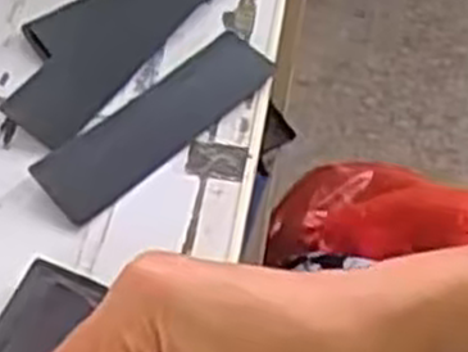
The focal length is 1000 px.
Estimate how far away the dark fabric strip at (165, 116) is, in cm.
56.8
